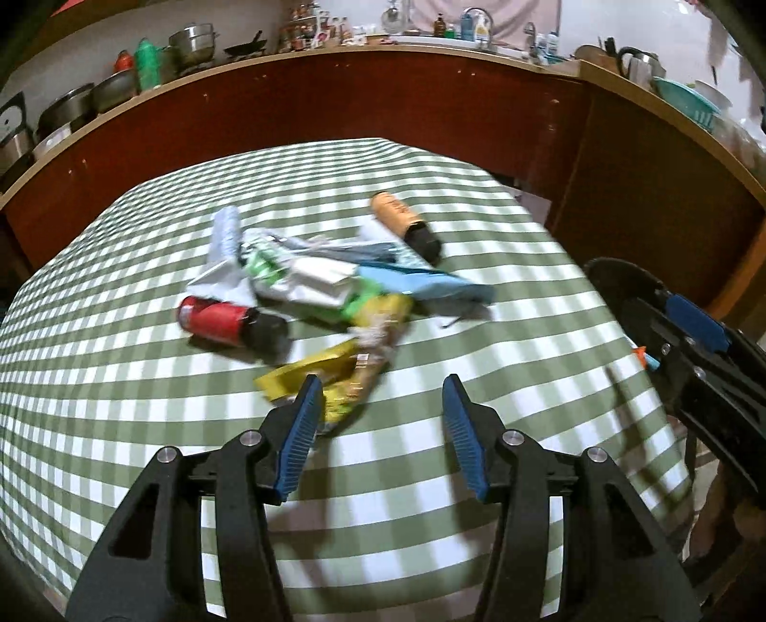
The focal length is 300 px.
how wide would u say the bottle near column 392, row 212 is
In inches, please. Around 0.8 in.
